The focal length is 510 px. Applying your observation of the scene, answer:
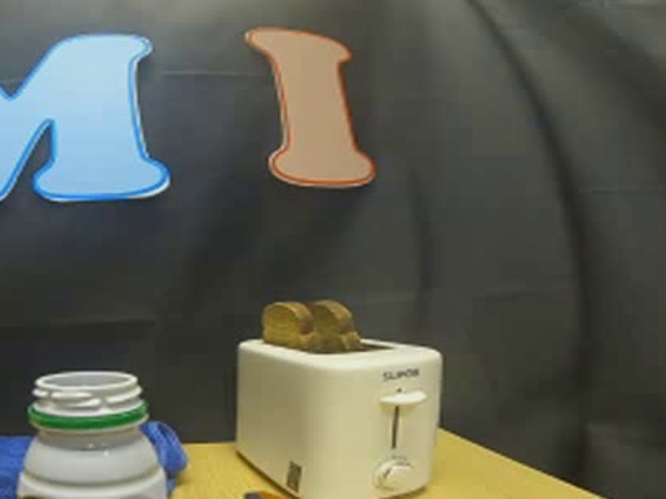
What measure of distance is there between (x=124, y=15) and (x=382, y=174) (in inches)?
16.04

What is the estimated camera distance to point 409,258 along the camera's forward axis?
67.2cm

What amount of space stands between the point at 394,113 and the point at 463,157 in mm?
129

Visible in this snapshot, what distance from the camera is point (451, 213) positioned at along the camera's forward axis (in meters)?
0.706

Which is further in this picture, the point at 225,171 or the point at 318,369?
the point at 225,171

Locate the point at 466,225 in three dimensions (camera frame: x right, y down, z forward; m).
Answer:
(0.211, -0.049, 0.714)

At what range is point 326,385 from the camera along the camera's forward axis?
0.380 m

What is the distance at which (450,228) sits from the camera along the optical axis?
2.304 ft

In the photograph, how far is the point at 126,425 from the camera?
15.1cm

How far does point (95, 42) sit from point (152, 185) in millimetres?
238

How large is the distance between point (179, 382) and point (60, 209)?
268 mm

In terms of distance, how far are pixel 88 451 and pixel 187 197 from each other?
18.01 inches

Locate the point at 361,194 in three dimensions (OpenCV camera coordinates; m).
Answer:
(0.043, -0.082, 0.657)

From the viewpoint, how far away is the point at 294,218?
24.25 inches

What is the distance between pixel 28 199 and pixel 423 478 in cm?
54.2

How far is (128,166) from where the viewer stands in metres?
0.539

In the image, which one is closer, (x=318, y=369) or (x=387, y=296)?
(x=318, y=369)

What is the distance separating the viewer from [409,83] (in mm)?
709

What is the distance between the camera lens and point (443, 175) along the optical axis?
0.708 metres

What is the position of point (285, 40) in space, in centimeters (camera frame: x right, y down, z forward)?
(-2.5, -33.1, 64.4)
